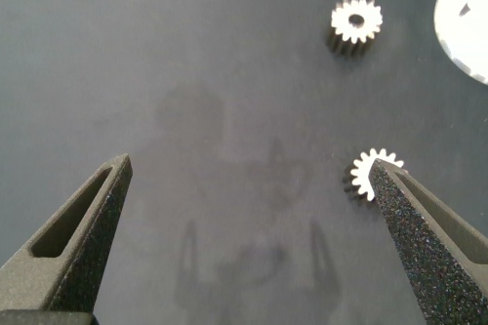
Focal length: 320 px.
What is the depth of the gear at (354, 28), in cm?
26.8
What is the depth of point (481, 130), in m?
0.269
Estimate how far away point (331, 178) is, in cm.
26.9
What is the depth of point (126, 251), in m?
0.267
